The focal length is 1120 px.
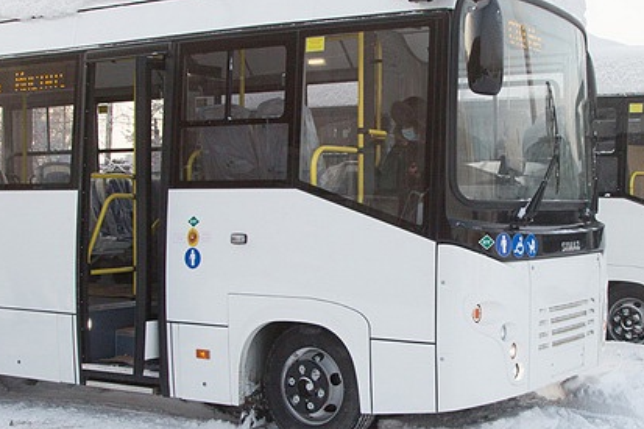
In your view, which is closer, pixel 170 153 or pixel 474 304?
pixel 474 304

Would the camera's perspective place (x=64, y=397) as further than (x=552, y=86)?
Yes

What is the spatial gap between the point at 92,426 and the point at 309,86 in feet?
9.70

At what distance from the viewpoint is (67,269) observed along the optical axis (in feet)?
27.5

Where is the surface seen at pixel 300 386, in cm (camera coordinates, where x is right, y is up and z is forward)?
(-14, -112, 735)

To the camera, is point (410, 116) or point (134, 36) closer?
point (410, 116)

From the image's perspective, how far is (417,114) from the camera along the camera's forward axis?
6.56m

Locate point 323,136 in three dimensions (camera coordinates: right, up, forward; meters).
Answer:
(0.01, 0.49, 7.00)

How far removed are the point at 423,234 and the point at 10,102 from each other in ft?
12.7

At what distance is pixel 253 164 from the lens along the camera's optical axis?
7.35 metres

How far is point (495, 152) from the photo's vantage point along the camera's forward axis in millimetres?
6779

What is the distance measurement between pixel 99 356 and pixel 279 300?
1.82 metres

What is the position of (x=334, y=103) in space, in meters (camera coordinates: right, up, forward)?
(0.08, 0.68, 6.91)

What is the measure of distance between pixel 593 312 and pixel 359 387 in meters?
1.90

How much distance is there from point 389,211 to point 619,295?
5.99m

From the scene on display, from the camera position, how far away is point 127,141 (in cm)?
870

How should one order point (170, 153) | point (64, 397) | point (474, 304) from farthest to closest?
point (64, 397) → point (170, 153) → point (474, 304)

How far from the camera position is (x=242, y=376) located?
744 centimetres

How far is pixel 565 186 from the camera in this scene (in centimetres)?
739

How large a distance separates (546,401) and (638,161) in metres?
4.48

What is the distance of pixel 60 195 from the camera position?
8447 mm

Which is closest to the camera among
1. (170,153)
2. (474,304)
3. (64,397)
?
(474,304)

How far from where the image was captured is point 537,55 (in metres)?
7.19
